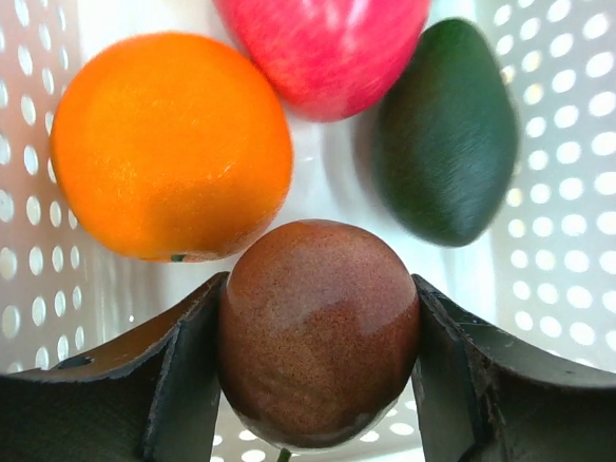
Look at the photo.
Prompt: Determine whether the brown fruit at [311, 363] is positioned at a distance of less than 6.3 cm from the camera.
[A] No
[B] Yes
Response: [A]

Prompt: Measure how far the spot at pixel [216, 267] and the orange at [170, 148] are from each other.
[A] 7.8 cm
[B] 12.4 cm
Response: [A]

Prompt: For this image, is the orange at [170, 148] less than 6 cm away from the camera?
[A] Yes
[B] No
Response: [B]

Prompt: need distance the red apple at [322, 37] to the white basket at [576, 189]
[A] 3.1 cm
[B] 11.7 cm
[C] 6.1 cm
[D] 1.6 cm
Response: [B]

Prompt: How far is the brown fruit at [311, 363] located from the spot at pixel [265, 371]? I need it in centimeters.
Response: 1.1 cm

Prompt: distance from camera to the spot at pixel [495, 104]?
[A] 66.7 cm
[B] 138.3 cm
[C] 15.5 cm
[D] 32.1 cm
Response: [C]

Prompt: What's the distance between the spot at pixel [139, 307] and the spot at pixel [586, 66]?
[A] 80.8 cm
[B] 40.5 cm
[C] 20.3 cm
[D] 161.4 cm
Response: [C]

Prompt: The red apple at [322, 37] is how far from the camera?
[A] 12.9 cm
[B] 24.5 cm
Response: [A]

